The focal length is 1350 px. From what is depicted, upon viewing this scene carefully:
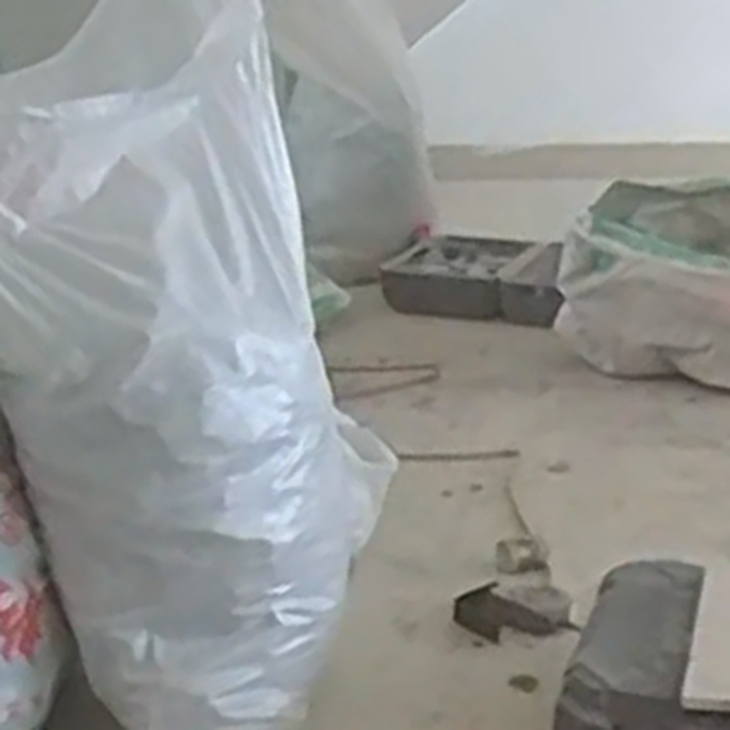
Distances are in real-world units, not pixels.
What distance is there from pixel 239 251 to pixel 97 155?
160mm

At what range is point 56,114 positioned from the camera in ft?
3.395

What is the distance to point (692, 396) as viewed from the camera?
2.048 metres

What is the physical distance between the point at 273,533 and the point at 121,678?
0.178 metres

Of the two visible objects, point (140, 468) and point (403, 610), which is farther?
point (403, 610)

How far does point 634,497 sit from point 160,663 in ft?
2.659

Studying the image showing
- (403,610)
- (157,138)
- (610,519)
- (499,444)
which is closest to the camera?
(157,138)

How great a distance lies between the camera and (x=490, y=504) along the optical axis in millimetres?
1716

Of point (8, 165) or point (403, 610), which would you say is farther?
point (403, 610)

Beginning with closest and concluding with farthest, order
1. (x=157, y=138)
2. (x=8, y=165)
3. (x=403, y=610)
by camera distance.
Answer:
(x=8, y=165), (x=157, y=138), (x=403, y=610)

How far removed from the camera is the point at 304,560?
3.887 feet

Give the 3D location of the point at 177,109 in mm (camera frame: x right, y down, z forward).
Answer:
(-161, -218, 1165)

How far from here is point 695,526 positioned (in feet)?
5.462

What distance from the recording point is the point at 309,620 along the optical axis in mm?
1195

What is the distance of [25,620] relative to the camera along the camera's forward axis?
3.714 ft

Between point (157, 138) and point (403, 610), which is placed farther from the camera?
point (403, 610)

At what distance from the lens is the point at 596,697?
108.7cm

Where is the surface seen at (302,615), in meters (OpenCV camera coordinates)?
(-0.055, 0.222, 1.186)

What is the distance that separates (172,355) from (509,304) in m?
1.403

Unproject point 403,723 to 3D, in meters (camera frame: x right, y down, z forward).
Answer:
(0.037, 0.340, 1.263)

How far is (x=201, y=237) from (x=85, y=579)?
32.0 cm

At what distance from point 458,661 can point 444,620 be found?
6.7 centimetres

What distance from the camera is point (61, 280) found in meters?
1.130
